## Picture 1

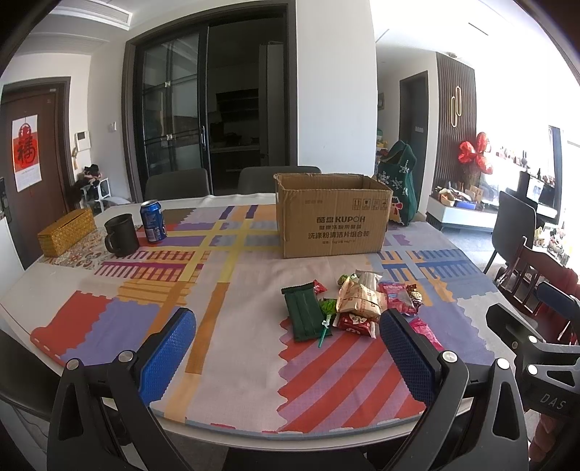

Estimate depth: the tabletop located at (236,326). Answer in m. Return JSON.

{"answer_m": 0.303}

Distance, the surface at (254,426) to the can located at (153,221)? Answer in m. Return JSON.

{"answer_m": 0.527}

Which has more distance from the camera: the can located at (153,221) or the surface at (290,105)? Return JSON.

{"answer": "surface at (290,105)"}

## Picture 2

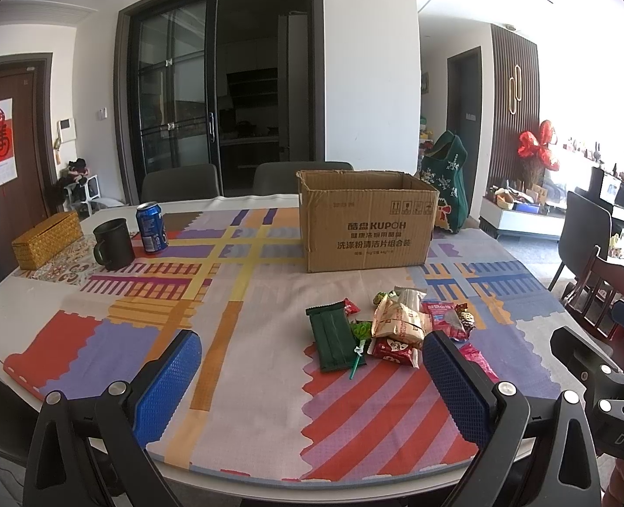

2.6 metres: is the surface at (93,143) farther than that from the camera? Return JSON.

{"answer": false}

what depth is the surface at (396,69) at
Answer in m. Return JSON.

{"answer_m": 1.284}

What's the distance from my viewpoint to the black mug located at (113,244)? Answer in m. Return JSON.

{"answer_m": 0.459}

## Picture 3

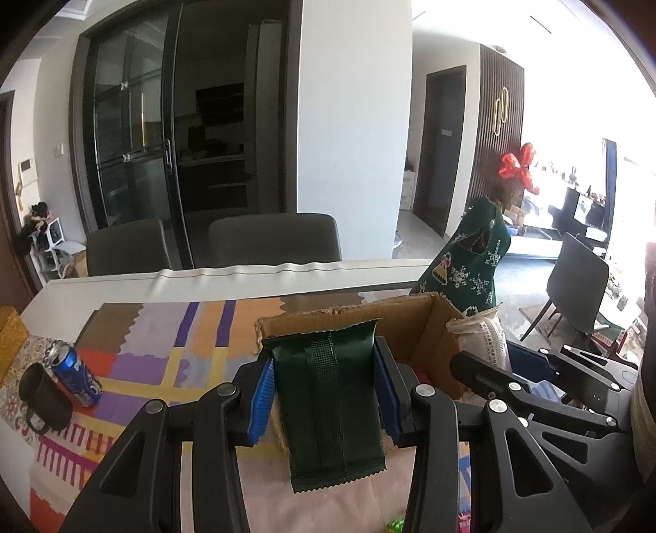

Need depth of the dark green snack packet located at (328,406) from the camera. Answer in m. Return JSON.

{"answer_m": 0.096}

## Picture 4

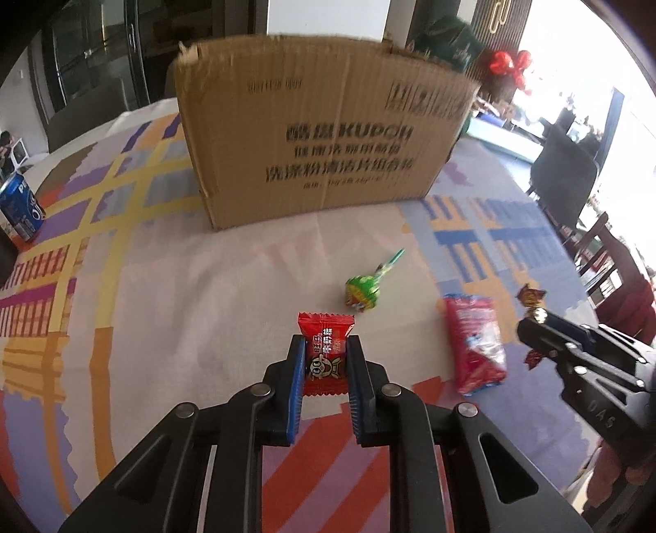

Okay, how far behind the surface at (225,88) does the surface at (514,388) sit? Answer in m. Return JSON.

{"answer_m": 0.054}

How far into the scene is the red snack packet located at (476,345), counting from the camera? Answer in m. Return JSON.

{"answer_m": 0.161}

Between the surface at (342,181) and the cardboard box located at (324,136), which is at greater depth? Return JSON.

{"answer": "surface at (342,181)"}

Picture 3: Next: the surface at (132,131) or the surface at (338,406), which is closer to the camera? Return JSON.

{"answer": "surface at (338,406)"}

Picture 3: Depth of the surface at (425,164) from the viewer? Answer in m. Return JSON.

{"answer_m": 3.026}

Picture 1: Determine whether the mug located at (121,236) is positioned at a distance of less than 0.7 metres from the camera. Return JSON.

{"answer": true}

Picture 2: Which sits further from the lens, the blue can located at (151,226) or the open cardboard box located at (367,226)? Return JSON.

{"answer": "blue can"}

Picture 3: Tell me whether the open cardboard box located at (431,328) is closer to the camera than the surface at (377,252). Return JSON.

{"answer": true}

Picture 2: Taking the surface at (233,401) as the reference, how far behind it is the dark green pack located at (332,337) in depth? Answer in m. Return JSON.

{"answer_m": 0.064}

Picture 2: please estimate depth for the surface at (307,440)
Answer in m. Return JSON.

{"answer_m": 0.204}

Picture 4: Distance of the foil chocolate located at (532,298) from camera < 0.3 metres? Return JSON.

{"answer": true}

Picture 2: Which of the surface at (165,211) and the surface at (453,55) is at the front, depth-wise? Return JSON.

{"answer": "surface at (165,211)"}

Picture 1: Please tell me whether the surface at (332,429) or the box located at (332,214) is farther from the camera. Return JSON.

{"answer": "box located at (332,214)"}

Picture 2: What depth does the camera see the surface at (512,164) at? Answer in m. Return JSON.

{"answer_m": 2.097}

